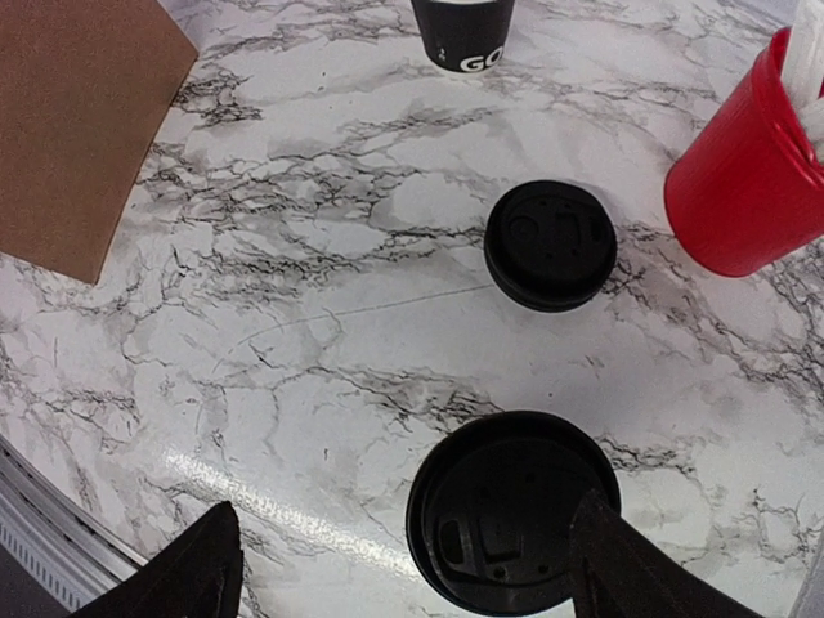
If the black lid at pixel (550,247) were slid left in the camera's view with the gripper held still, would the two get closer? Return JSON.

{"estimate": "yes"}

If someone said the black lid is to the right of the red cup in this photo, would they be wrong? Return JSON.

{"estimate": "yes"}

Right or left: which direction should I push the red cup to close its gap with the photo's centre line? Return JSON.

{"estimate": "left"}

